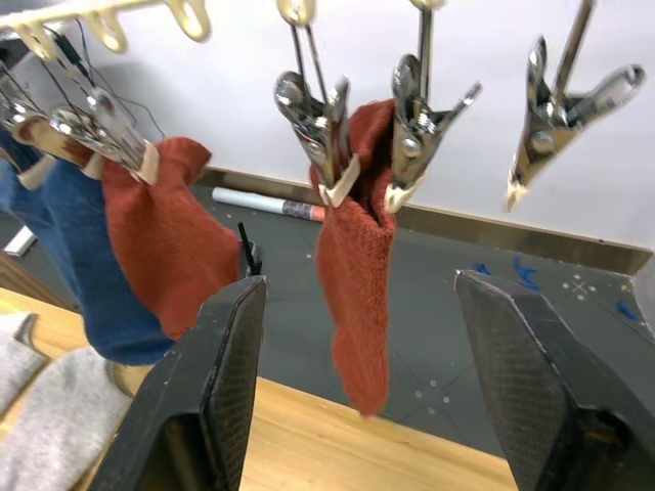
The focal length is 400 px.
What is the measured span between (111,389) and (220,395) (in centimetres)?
29.8

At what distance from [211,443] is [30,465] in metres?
0.31

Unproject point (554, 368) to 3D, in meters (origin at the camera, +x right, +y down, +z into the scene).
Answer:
(0.036, 0.020, 0.062)

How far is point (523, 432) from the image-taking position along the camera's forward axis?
0.236ft

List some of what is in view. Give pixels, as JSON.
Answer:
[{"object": "clipped red sock", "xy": [353, 277]}]

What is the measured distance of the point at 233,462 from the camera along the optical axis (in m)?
0.07

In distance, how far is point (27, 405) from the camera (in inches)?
11.99

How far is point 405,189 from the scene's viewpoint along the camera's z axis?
6.05 inches

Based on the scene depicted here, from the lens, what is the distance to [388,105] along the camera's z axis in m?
0.17

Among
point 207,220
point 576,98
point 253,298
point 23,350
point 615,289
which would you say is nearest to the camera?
point 253,298

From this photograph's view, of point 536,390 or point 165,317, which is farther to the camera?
point 165,317

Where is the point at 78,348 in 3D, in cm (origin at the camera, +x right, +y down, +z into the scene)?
(-21.3, 8.9, 33.5)

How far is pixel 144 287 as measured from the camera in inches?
9.66

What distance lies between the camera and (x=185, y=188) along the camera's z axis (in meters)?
0.21

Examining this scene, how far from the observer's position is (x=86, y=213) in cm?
22.3

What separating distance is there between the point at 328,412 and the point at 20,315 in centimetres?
29.4

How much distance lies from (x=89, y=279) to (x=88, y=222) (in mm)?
39

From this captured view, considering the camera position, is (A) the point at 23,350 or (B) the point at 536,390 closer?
(B) the point at 536,390
